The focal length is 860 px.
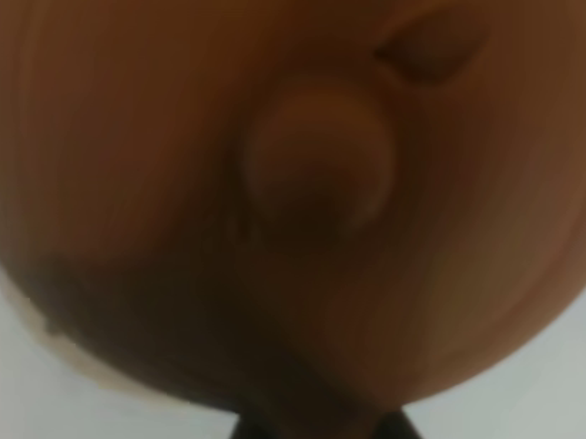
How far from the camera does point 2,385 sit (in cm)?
24.8

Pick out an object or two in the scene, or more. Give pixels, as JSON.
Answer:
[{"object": "teapot", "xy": [295, 130]}]

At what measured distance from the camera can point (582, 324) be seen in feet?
0.889

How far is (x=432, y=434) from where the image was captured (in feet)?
0.891

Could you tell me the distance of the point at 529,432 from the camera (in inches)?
11.01

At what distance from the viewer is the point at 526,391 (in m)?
0.275

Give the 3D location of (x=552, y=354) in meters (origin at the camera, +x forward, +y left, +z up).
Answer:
(0.273, -0.082, -0.042)

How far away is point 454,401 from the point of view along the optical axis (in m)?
0.270

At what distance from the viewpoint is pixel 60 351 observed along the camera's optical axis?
24.7 cm

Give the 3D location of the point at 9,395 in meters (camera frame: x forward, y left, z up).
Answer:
(0.249, 0.083, -0.051)

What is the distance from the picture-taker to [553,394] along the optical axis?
277 mm
